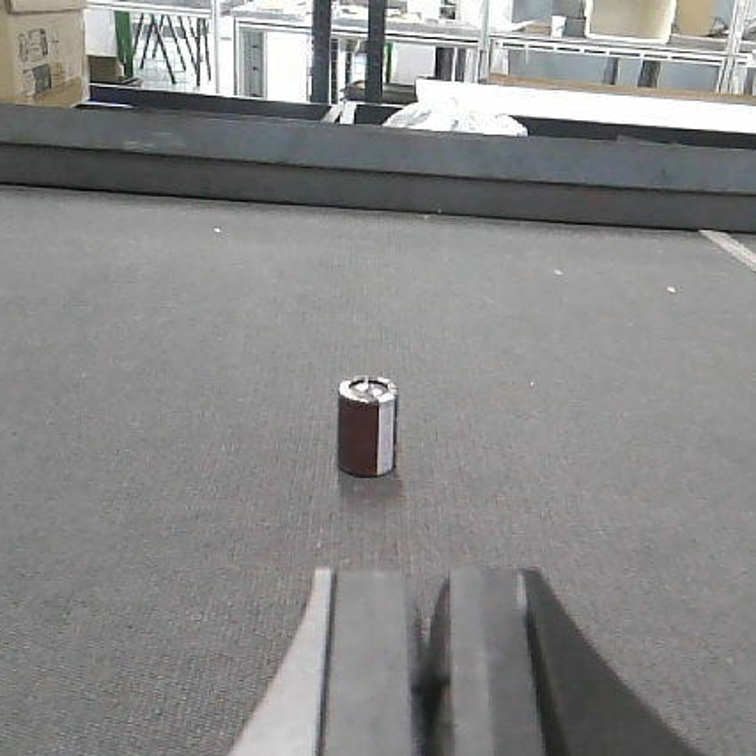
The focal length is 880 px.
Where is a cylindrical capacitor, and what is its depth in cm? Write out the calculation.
Location: (369, 429)
Endpoints: (367, 378), (367, 477)
Apparent size = 477 − 378 = 99 px
Physical size ≈ 4.8 cm
Depth = focal length × physical size / apparent size = 880 × 4.8 / 99 = 42.7 cm
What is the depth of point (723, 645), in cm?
33.6
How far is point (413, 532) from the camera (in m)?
0.39
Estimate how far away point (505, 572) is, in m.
0.11
